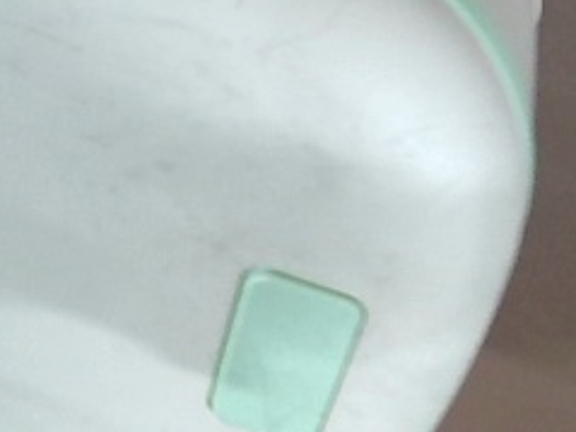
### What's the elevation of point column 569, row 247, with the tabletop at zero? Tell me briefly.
It's 0.0 inches up.

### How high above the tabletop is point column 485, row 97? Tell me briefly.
Its height is 6.7 inches.

